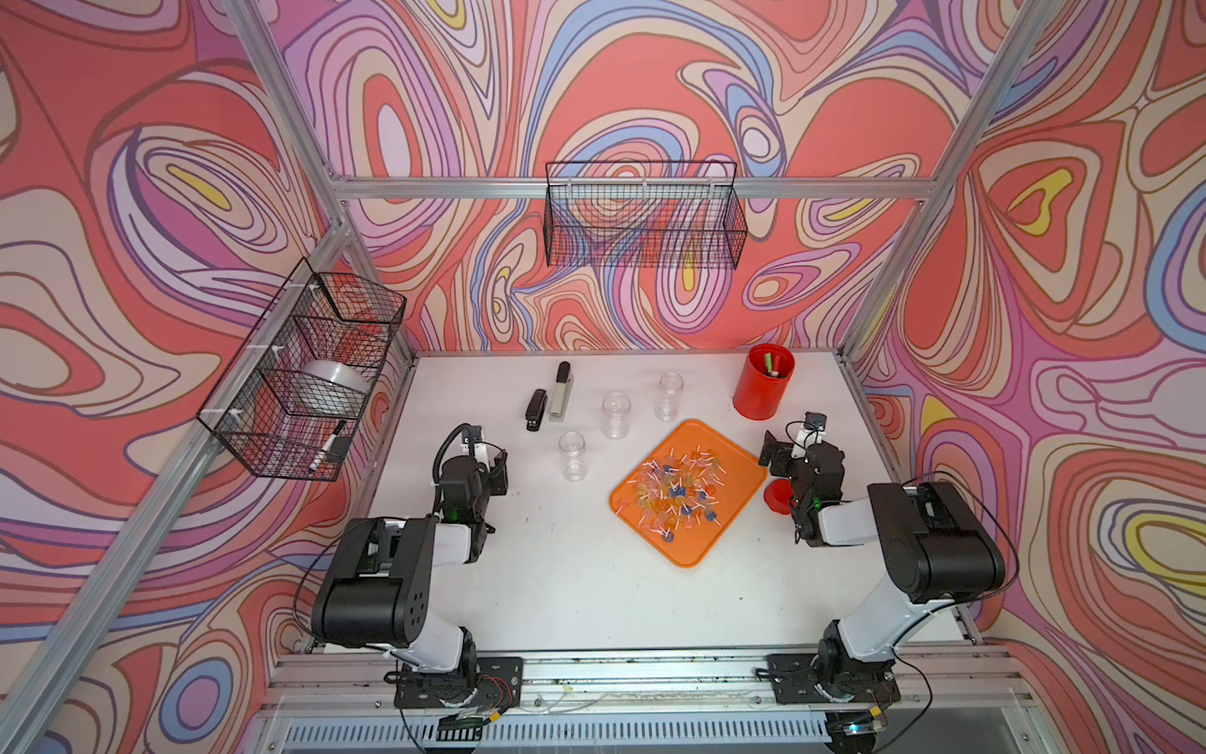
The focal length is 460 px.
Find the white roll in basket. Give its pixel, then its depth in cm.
(320, 386), 71.1 cm
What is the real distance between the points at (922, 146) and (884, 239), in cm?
19.7
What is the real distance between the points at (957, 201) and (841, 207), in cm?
20.1
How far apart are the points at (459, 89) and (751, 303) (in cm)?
77.5
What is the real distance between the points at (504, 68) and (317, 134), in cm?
36.4
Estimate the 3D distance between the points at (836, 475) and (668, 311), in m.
0.59
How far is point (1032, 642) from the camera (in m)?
0.73
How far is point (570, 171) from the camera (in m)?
0.91
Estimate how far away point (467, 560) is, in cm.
68.4
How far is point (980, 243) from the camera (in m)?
0.82
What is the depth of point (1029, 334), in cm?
72.3
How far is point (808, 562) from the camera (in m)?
0.88
